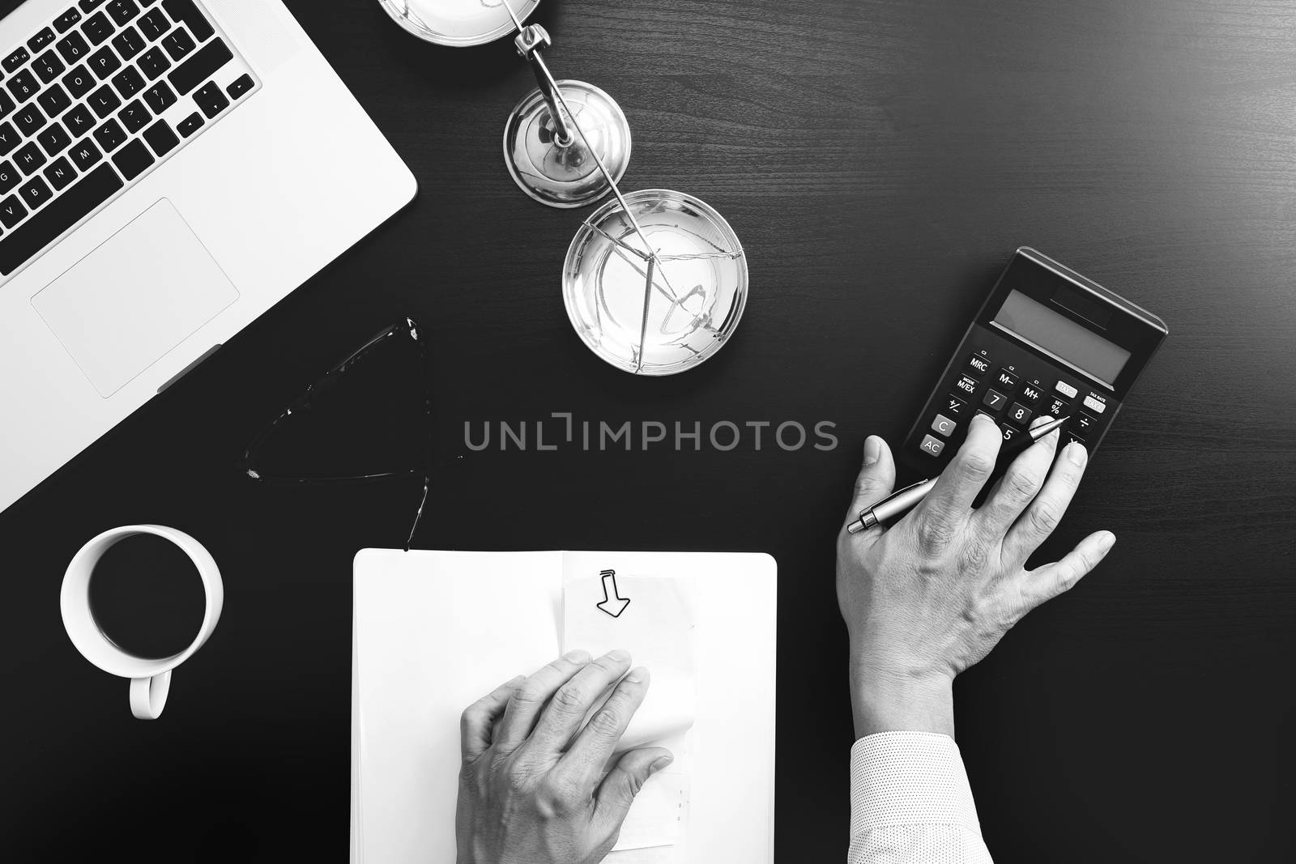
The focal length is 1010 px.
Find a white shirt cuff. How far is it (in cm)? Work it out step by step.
Location: (909, 783)
Edge pixels: (850, 773), (971, 792)
Size in pixels = sqrt((971 - 850)^2 + (792 - 773)^2) = 122 px
Physical size: about 6.7 cm
Distance from the camera = focal length * physical size / size in pixels = 1010 * 6.7 / 122 = 55.5 cm
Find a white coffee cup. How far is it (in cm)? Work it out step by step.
Location: (104, 647)
Edge pixels: (133, 525), (138, 717)
Size in pixels = sqrt((138 - 133)^2 + (717 - 525)^2) = 192 px
Physical size: about 11.0 cm
Distance from the camera = focal length * physical size / size in pixels = 1010 * 11.0 / 192 = 57.9 cm
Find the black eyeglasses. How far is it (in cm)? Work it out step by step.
Location: (327, 388)
Edge pixels: (257, 481), (425, 367)
Size in pixels = sqrt((425 - 257)^2 + (481 - 367)^2) = 203 px
Physical size: about 12.2 cm
Distance from the camera = focal length * physical size / size in pixels = 1010 * 12.2 / 203 = 60.7 cm
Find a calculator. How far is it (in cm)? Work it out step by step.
Location: (1037, 360)
Edge pixels: (902, 446), (1133, 304)
Size in pixels = sqrt((1133 - 902)^2 + (446 - 304)^2) = 271 px
Physical size: about 15.5 cm
Distance from the camera = focal length * physical size / size in pixels = 1010 * 15.5 / 271 = 57.8 cm
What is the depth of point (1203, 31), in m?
0.594
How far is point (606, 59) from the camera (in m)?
0.595
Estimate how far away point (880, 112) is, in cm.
59.5
